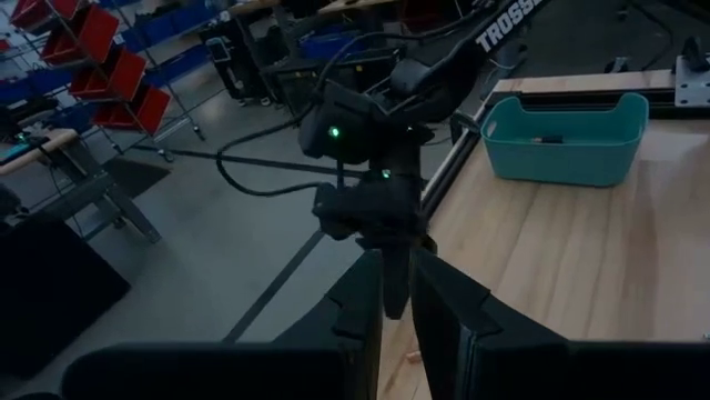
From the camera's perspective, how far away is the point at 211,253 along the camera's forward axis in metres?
2.085

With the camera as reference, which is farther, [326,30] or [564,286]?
[326,30]

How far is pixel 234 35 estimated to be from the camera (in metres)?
3.481

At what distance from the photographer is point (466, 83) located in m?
0.351

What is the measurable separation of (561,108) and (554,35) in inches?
119.69

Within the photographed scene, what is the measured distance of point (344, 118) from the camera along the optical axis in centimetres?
34.6

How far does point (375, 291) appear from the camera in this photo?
78mm

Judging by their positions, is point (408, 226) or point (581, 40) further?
point (581, 40)

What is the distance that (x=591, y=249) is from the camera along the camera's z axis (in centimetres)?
42.6

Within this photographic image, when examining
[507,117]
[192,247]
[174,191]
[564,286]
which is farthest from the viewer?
[174,191]

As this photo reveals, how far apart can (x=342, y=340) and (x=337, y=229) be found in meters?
0.276

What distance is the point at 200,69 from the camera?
4.947 m

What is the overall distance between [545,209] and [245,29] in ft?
11.487

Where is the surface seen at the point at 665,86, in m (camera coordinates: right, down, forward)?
(0.538, -0.204, 0.621)

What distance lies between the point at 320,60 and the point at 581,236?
2623mm

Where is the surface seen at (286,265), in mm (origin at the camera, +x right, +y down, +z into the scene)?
(-356, 312, 1815)

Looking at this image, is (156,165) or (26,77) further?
(26,77)

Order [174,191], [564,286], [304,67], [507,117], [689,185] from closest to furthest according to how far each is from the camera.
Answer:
[564,286]
[689,185]
[507,117]
[304,67]
[174,191]

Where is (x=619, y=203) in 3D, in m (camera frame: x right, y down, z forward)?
(0.343, 0.001, 0.466)

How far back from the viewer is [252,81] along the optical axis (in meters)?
3.840

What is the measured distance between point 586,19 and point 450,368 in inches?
157.91

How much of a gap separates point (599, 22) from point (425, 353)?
12.711ft

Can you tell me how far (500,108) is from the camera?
1.976ft
